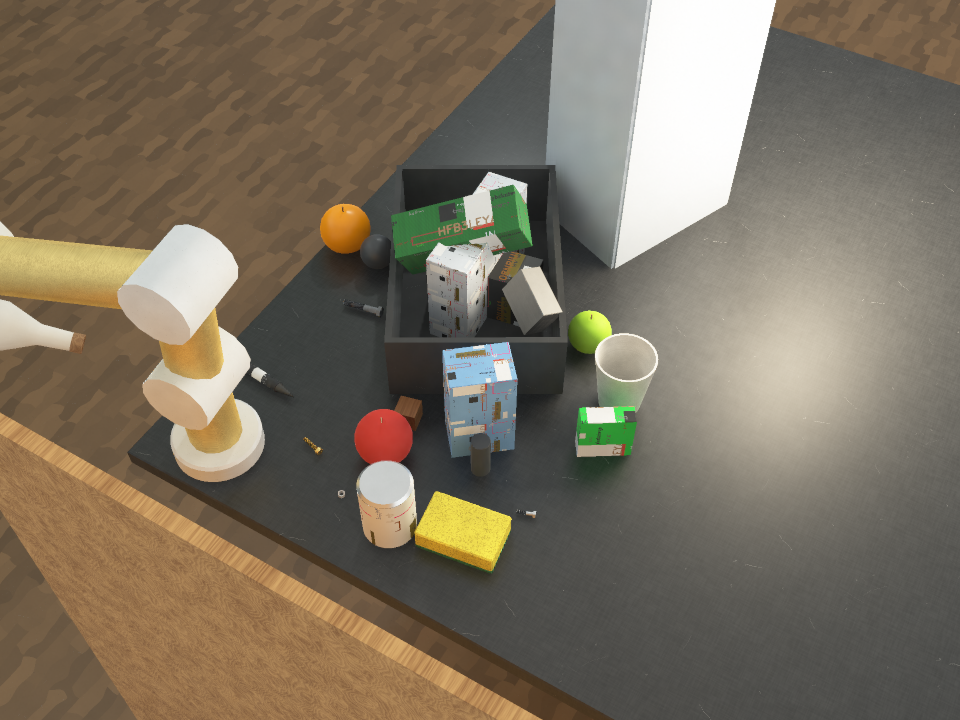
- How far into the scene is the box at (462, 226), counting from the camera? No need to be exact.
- 1.6 m
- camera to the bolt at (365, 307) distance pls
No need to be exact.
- 1.7 m
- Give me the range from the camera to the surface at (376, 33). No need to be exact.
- 3.8 m
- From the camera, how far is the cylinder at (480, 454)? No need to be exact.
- 1.5 m
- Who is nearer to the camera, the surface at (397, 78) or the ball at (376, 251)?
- The ball at (376, 251)
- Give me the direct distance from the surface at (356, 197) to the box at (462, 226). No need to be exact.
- 1.7 m
